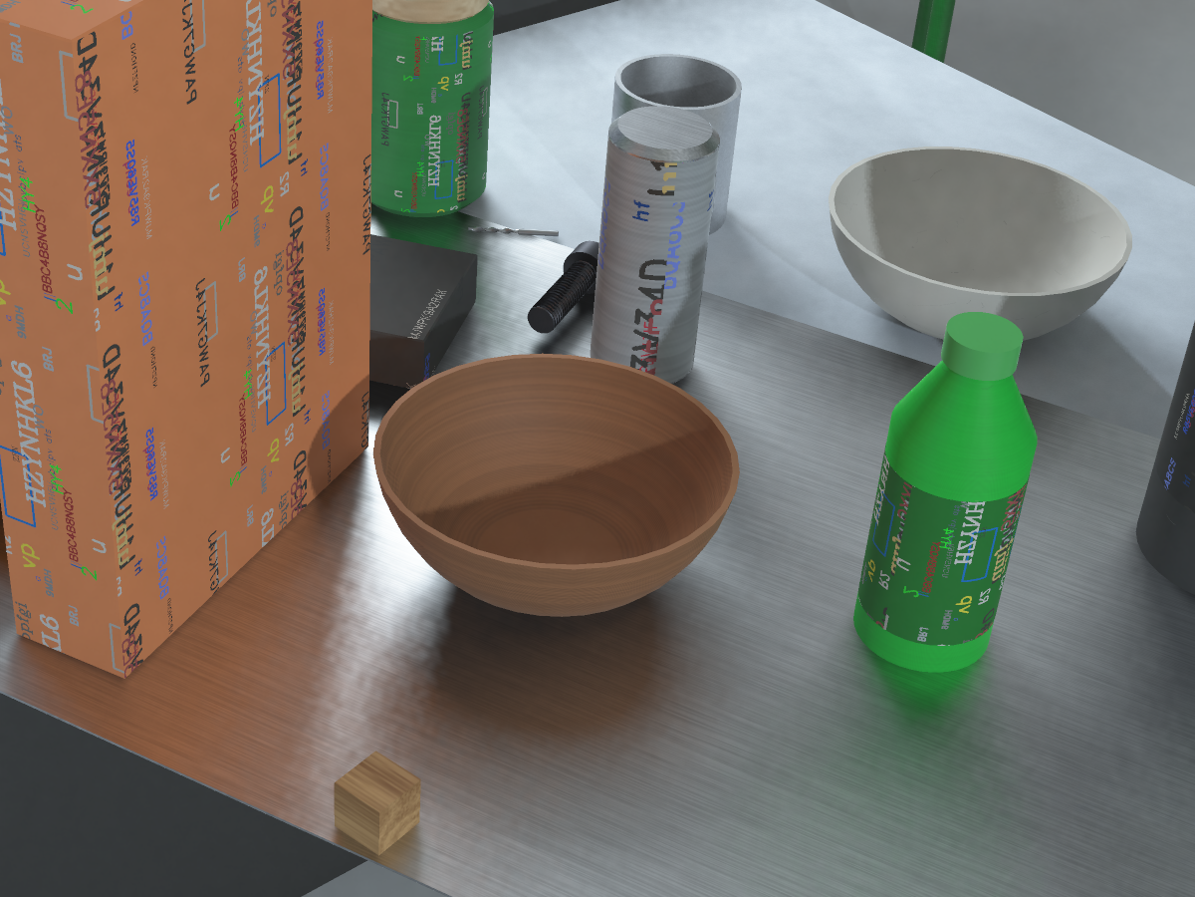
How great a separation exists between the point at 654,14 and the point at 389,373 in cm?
49.9

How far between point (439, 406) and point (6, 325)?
22.6 cm

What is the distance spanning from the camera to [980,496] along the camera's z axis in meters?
0.808

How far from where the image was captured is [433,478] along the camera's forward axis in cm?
91.0

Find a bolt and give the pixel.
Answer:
(567, 288)

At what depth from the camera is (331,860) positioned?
1797mm

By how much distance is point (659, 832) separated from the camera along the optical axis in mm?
775

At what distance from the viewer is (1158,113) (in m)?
3.241

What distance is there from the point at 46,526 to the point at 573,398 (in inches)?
10.05

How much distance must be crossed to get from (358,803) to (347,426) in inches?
9.28

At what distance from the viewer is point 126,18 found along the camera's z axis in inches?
26.95

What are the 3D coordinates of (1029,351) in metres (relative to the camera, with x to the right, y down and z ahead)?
(0.229, -0.052, 1.080)

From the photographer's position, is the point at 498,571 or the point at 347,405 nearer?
the point at 498,571

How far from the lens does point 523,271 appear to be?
1107mm

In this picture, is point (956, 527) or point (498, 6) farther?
point (498, 6)

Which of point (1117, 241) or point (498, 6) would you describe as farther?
point (498, 6)

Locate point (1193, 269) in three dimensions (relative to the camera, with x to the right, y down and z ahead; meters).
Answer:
(0.341, -0.102, 1.165)

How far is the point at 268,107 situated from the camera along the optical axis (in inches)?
30.91
